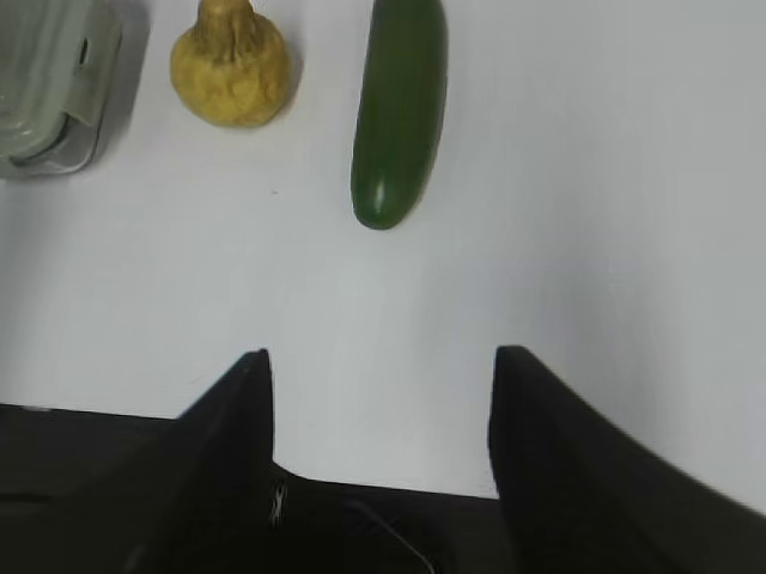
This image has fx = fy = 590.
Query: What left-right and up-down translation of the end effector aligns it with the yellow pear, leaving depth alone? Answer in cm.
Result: 8.1 cm left; 3.8 cm up
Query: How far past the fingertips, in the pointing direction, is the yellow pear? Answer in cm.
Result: 25.8 cm
